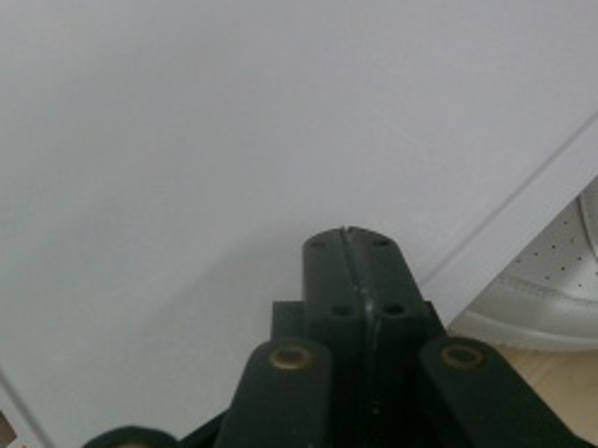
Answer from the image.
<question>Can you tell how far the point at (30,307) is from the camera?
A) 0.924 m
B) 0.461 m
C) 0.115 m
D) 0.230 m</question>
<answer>C</answer>
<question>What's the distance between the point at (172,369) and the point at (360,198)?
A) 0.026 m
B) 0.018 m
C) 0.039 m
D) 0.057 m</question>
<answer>D</answer>
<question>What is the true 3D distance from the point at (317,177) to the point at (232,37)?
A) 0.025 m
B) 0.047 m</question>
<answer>B</answer>
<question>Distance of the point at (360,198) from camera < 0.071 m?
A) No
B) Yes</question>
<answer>A</answer>
